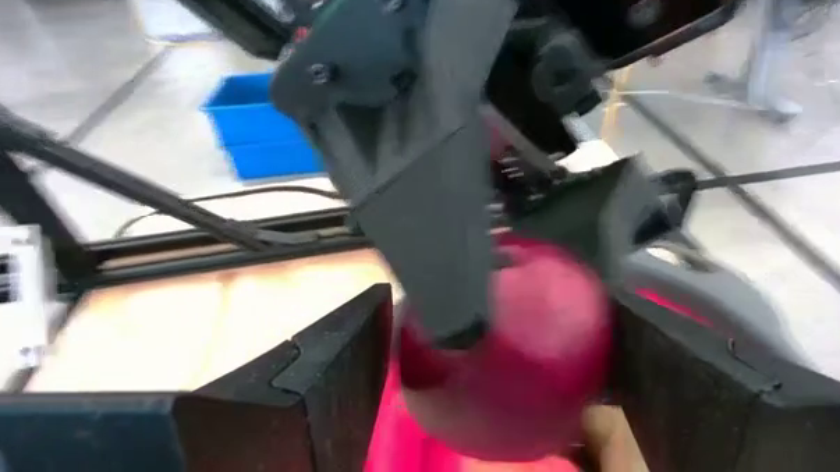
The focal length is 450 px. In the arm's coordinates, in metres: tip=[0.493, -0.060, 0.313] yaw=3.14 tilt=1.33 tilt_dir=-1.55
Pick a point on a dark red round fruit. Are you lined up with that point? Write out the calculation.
Dark red round fruit: at (516, 339)
Spot straight below the gripper: (490, 299)
Offset right in the picture ≈ 0.003 m
Offset up in the picture ≈ -0.024 m
Picture right, in the arm's axes = (cos(yaw), sin(yaw)) = (cos(3.14), sin(3.14)) = (-1.000, 0.002)
Picture up, in the arm's axes = (-sin(yaw), cos(yaw)) = (-0.002, -1.000)
Move = offset right × picture right + offset up × picture up = 0.003 × (-1.000, 0.002) + (-0.024) × (-0.002, -1.000) = (-0.003, 0.024) m
Goal = tip + move = (0.493, -0.060) + (-0.003, 0.024) = (0.490, -0.036) m
Length of the move = √((-0.003)² + 0.024²) = 0.024 m
Lined up (within 0.02 m)? 0.024 ≥ 0.02, so no
